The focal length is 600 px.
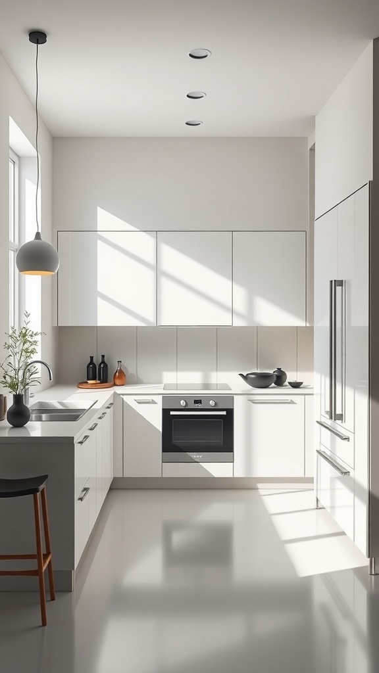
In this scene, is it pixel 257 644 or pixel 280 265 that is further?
pixel 280 265

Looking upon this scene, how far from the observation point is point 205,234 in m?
5.50

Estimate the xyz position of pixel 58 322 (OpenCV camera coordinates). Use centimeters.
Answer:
(-119, -13, 550)

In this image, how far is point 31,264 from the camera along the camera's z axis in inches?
138

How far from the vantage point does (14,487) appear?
117 inches

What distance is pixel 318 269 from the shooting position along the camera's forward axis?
15.0 feet

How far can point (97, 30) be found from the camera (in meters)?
3.49

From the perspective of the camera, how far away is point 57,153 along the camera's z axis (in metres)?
5.57

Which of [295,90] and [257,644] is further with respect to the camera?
[295,90]

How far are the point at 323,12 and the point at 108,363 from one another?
359cm

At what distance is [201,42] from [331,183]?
1.35 metres

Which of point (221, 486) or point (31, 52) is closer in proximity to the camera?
point (31, 52)

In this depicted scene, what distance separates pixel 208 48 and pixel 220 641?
11.0 feet

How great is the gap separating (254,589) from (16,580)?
1317 mm

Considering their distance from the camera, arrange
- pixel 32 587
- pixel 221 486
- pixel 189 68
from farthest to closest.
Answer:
pixel 221 486
pixel 189 68
pixel 32 587

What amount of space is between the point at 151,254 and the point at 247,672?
12.1 feet

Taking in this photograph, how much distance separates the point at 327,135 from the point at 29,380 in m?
2.81

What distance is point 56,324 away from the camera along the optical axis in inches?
216

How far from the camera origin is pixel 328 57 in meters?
3.86

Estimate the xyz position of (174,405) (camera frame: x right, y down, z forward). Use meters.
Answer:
(-0.13, 0.59, 5.22)

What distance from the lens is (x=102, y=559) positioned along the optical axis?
12.4 ft

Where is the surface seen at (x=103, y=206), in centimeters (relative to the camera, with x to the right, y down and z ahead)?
(-79, -119, 555)

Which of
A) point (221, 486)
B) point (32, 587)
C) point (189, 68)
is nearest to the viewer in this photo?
point (32, 587)
